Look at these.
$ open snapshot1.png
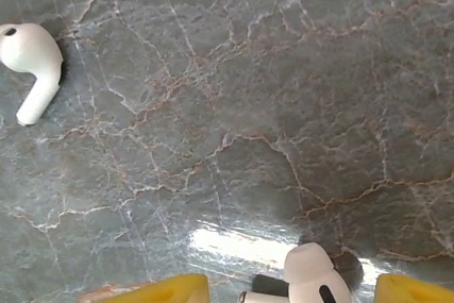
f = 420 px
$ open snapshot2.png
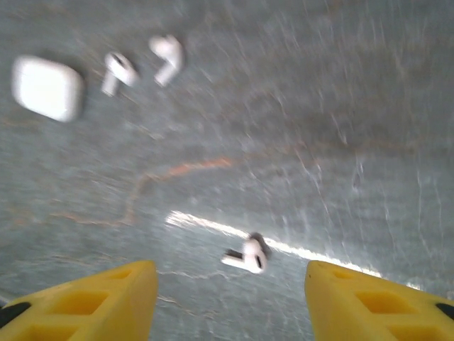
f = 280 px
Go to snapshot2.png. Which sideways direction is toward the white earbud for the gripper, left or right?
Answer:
left
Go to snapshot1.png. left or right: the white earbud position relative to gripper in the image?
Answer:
left
